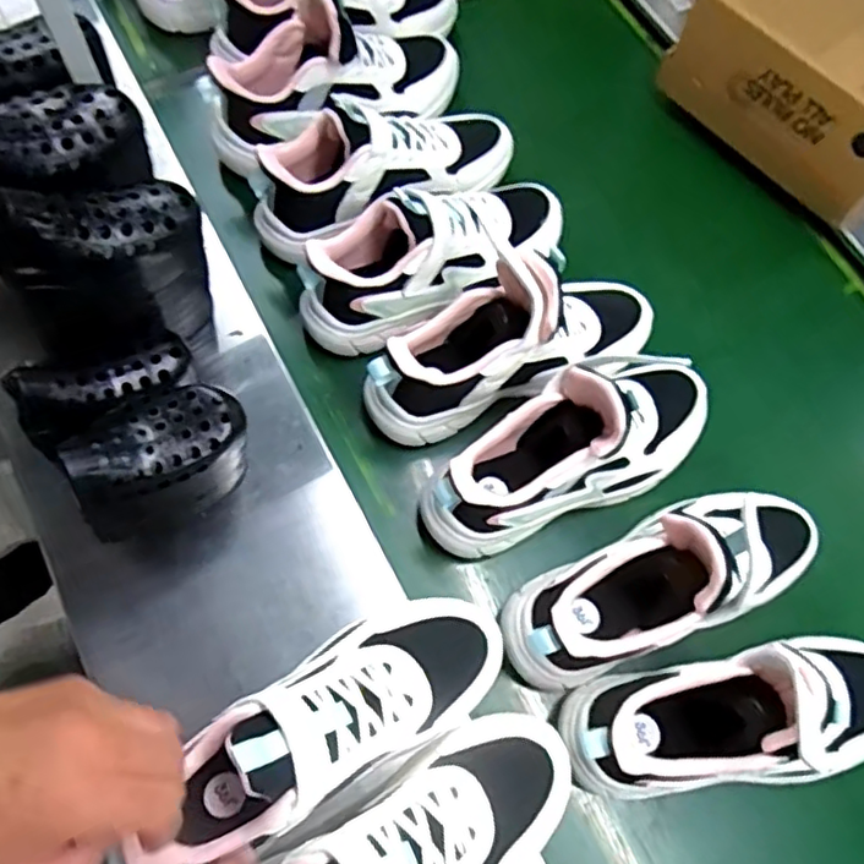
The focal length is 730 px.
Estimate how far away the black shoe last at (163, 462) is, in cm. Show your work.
Edge pixels: (75, 496), (246, 417)
Physical span across the view ≈ 14.0 cm
Apparent span = √((246 - 75)² + (496 - 417)²) = 188 px
Distance = focal length · physical span / apparent span = 730 · 14.0 / 188 = 54.4 cm
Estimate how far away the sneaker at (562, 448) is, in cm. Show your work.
Edge pixels: (418, 507), (707, 388)
Physical span across the view ≈ 25.1 cm
Apparent span = √((707 - 418)² + (507 - 388)²) = 313 px
Distance = focal length · physical span / apparent span = 730 · 25.1 / 313 = 58.5 cm
